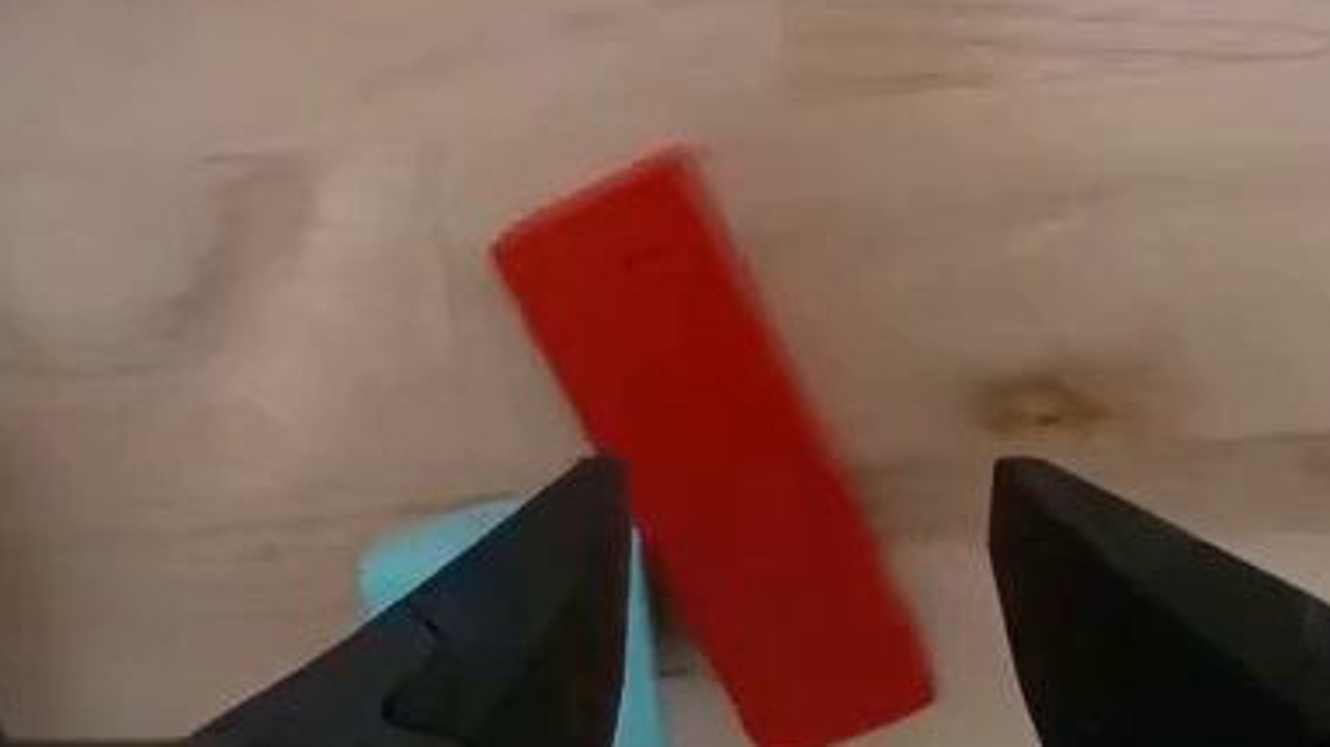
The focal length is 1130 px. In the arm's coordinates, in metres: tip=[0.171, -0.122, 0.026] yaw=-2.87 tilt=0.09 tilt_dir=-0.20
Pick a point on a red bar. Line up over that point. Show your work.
Red bar: pixel (706, 453)
Spot straight below the gripper: (799, 411)
Error right in the picture ≈ -0.011 m
Error up in the picture ≈ -0.006 m
Picture right, in the arm's axes = (cos(yaw), sin(yaw)) = (cos(-2.87), sin(-2.87)) = (-0.963, -0.268)
Picture up, in the arm's axes = (-sin(yaw), cos(yaw)) = (0.268, -0.963)
Move = error right × picture right + error up × picture up = -0.011 × (-0.963, -0.268) + (-0.006) × (0.268, -0.963) = (0.009, 0.009) m
Goal = tip + move = (0.171, -0.122) + (0.009, 0.009) = (0.180, -0.113) m
Distance to move = √(0.009² + 0.009²) = 0.013 m
Lined up to begin with (within 0.02 m)? 0.013 < 0.02, so yes
